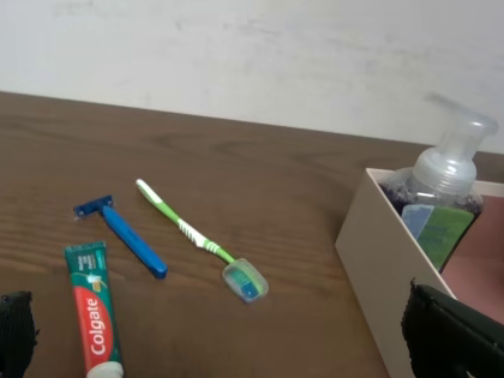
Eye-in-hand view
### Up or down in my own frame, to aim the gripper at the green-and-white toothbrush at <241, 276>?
down

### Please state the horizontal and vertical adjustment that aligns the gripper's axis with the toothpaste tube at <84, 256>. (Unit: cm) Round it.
10 cm to the left; 13 cm down

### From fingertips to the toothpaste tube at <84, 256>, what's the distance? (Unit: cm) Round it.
about 25 cm

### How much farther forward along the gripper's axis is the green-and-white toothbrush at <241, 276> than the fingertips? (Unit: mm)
about 179 mm

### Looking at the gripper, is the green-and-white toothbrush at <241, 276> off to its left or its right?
right

